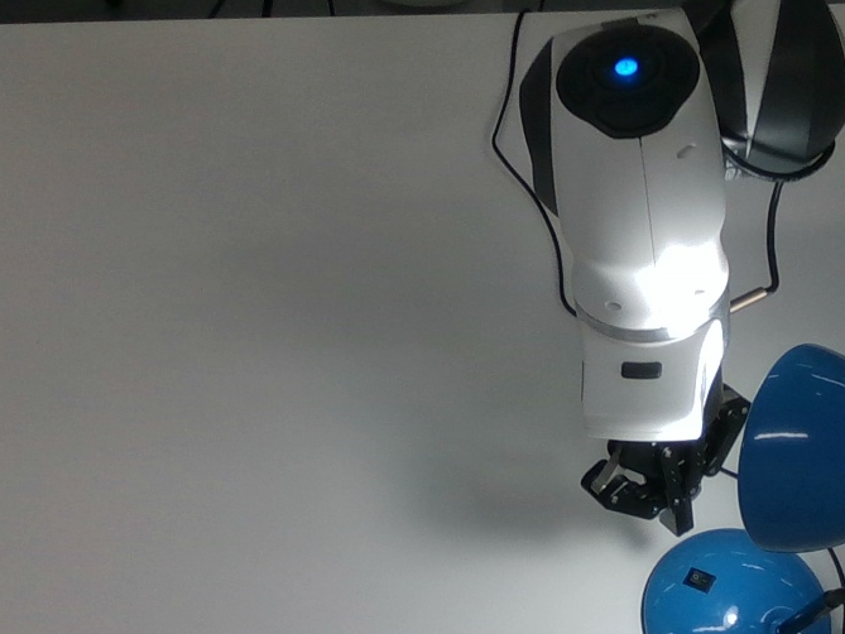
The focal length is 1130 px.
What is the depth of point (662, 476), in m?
0.72
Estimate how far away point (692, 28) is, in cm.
60.4
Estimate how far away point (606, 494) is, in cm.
70.6
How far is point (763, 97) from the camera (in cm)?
60.0
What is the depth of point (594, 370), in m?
0.61
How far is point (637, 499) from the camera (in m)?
0.73
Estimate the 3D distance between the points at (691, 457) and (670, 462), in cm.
2.3
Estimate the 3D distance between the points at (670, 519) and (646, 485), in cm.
3.7
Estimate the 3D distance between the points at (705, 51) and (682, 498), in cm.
29.9
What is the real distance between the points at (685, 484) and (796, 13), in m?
0.30
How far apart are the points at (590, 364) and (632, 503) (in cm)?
14.9
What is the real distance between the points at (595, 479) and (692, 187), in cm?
22.9
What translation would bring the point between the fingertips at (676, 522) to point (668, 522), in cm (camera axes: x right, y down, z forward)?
-0.8, -0.2, -1.8
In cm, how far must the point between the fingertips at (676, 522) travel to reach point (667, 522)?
2.0
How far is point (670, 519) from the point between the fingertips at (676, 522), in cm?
2.1
